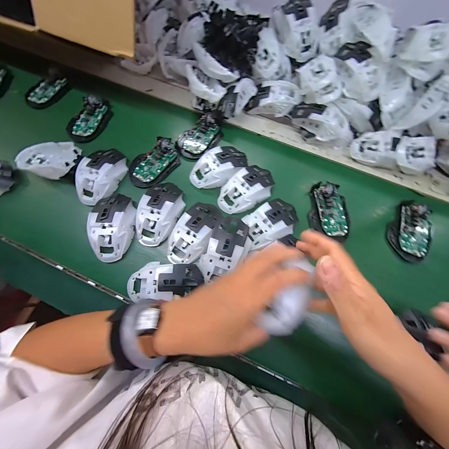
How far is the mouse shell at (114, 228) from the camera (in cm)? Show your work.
Edge pixels: (114, 193), (114, 262)
True size ≈ 11.4 cm
Size in the image = 262 - 193 = 69 px
Focal length ≈ 190 px
Depth = focal length * true size / size in the image = 190 * 11.4 / 69 = 31.4 cm
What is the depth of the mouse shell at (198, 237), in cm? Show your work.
Edge pixels: (208, 204), (176, 264)
True size ≈ 11.1 cm
Size in the image = sqrt((208 - 176)^2 + (264 - 204)^2) = 68 px
Depth = focal length * true size / size in the image = 190 * 11.1 / 68 = 31.0 cm
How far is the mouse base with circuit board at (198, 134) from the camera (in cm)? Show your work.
Edge pixels: (179, 152), (221, 113)
True size ≈ 11.7 cm
Size in the image = sqrt((221 - 179)^2 + (152 - 113)^2) = 57 px
Depth = focal length * true size / size in the image = 190 * 11.7 / 57 = 39.0 cm
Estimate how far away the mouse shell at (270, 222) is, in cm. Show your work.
Edge pixels: (248, 235), (296, 212)
True size ≈ 8.9 cm
Size in the image = sqrt((296 - 248)^2 + (235 - 212)^2) = 53 px
Depth = focal length * true size / size in the image = 190 * 8.9 / 53 = 31.9 cm
